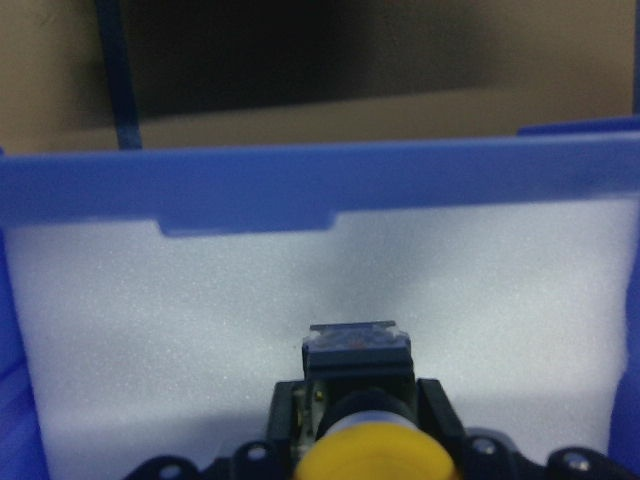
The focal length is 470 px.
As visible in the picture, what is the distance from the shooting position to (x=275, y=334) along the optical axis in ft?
0.665

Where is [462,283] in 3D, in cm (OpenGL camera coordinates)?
(6.1, -1.9, -20.3)

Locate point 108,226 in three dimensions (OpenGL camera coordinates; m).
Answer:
(-0.087, 0.006, -0.189)

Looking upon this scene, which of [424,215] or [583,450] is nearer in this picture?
[583,450]

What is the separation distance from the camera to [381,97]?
0.693 ft

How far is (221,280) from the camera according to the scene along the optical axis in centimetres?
19.7

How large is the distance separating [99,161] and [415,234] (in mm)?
144

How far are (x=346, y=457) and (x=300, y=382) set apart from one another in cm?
4.5

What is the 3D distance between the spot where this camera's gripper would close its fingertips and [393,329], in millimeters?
31

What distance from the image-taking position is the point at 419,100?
21.3cm

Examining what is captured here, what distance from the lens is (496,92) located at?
0.214 metres

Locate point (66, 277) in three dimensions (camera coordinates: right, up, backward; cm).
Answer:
(-10.6, -1.6, -19.3)

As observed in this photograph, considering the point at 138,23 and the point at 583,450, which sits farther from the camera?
the point at 138,23

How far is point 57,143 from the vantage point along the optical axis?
0.207 meters

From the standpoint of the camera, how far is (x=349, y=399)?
14.1 centimetres

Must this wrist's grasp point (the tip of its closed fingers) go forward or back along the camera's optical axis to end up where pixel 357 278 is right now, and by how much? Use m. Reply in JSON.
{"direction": "forward", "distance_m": 0.040}

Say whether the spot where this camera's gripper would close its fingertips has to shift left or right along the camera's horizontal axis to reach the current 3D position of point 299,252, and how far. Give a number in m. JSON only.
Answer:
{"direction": "left", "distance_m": 0.021}

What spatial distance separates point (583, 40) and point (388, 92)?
9.3 cm

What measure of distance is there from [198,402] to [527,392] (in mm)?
150

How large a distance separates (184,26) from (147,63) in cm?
2.3

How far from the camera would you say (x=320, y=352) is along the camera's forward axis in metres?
0.151

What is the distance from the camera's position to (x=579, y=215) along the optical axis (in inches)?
7.87

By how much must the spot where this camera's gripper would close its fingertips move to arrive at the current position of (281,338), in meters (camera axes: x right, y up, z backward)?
(-0.030, 0.015, -0.043)

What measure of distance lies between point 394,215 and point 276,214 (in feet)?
0.404
